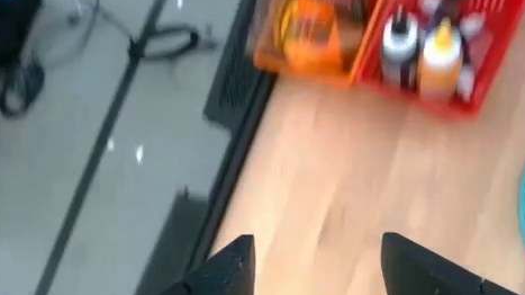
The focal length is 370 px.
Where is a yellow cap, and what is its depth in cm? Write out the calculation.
Pixel: (443, 36)
Opposite edges: (443, 19), (443, 51)
Span in pixels = 51 - 19 = 32 px
Actual span ≈ 2.3 cm
Depth = focal length * actual span / span in pixels = 370 * 2.3 / 32 = 26.6 cm
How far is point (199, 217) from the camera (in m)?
0.416
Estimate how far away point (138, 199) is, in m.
1.494
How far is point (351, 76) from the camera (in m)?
0.346
